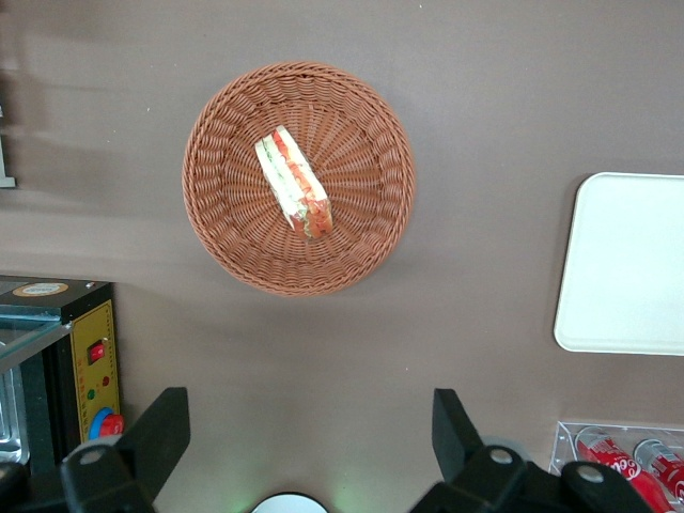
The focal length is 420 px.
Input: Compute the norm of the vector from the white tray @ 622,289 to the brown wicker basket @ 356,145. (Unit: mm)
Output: It's about 441 millimeters.
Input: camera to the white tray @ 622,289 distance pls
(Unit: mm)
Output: Roughly 605 millimeters from the viewpoint.
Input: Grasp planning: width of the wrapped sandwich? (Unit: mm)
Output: 50 millimeters or so.
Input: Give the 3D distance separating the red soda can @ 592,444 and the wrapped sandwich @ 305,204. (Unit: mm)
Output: approx 574 millimeters
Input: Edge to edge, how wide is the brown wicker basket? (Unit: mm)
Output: 292 millimeters, roughly.
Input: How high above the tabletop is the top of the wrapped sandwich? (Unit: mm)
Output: Its top is 130 millimeters up.
